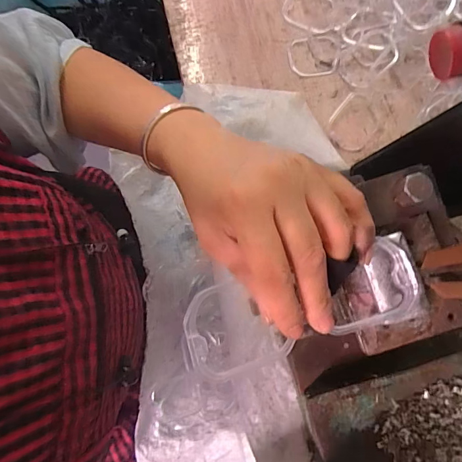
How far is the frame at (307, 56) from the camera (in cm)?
51.6
